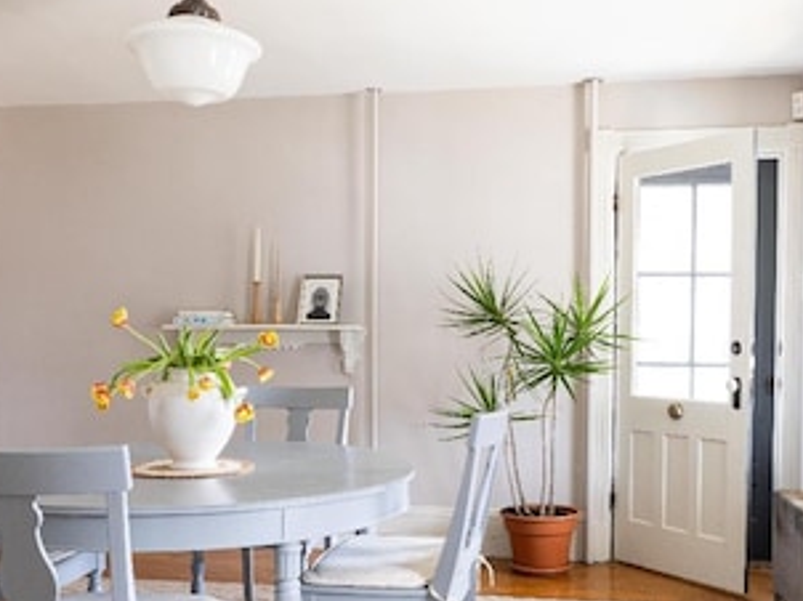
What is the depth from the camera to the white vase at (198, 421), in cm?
275.2
